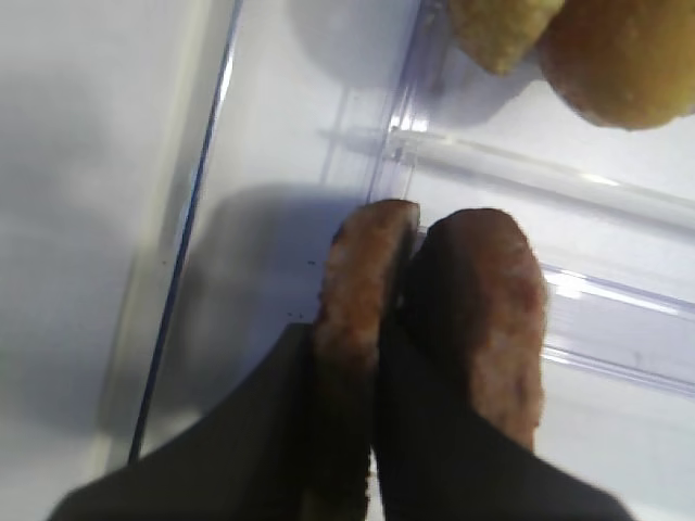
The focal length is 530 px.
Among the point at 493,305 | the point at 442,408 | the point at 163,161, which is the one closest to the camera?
the point at 442,408

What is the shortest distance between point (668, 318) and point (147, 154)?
191 millimetres

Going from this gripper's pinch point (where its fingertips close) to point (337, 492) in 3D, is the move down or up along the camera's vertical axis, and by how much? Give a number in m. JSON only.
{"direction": "down", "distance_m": 0.020}

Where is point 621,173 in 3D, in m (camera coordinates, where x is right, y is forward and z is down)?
(0.094, 0.185, -0.025)

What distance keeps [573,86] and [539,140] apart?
0.055 m

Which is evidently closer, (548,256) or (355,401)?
(355,401)

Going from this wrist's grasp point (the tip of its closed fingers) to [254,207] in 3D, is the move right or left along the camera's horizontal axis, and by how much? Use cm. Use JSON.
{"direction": "left", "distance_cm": 3.3}

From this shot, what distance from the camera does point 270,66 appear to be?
177 mm

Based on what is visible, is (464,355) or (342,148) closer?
(464,355)

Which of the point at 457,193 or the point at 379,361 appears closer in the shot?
the point at 379,361

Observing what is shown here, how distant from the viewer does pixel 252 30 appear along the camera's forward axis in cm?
17.5

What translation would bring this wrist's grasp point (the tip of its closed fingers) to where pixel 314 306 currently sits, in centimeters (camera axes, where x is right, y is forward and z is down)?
(-1.2, 6.7, -0.3)

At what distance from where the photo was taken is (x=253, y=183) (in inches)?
7.19

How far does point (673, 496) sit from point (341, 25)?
8.33 inches

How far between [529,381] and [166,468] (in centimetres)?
6.7

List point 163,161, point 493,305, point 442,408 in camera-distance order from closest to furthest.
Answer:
point 442,408 < point 493,305 < point 163,161

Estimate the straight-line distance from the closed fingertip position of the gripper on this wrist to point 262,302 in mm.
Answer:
73

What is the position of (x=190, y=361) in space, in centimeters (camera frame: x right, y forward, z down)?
(-5.7, 19.1, 4.2)

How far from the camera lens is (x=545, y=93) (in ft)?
0.593

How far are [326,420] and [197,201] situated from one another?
10.7 centimetres

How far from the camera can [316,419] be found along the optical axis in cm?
10.1

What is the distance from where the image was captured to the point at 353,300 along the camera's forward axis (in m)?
0.102

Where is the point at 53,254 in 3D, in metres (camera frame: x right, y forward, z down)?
(-0.101, 0.182, 0.004)

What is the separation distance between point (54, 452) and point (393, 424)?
0.517 ft

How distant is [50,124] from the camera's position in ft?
0.576

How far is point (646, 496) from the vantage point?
0.202 meters

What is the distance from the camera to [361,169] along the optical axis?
183 mm
